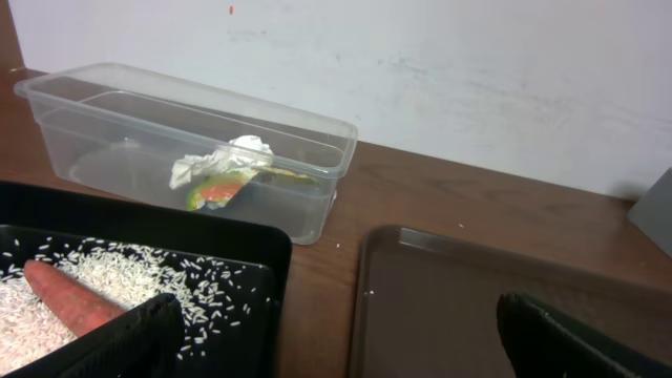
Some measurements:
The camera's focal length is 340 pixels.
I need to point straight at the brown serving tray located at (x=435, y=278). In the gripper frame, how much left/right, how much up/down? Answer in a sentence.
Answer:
Move 10 cm to the right and 17 cm down.
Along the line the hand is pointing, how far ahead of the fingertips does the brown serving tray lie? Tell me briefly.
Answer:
21 cm.
